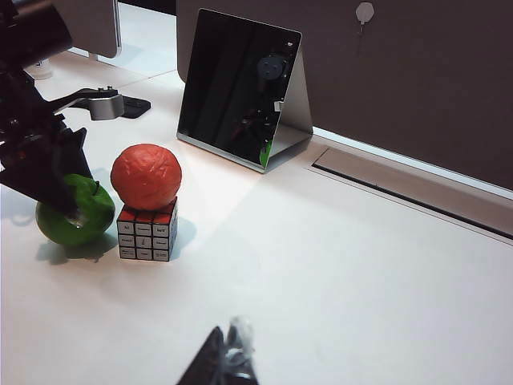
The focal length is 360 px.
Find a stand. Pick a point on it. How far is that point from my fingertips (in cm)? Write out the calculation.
Where the fingertips would meet: at (227, 333), depth ≈ 9.6 cm
Stand: at (241, 88), depth ≈ 62.1 cm
Ahead = object depth − fingertip depth = 62.1 − 9.6 = 52.5 cm
Right of the fingertips ≈ -2.4 cm
Down from the fingertips ≈ -21.2 cm
Distance = √(ahead² + right² + down²) = √(52.5² + (-2.4)² + (-21.2)²) = 56.7 cm
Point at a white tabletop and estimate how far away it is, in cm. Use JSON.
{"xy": [337, 273], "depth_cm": 45.9}
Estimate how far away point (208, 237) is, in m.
0.481
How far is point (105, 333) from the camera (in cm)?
35.3
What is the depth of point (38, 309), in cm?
36.4
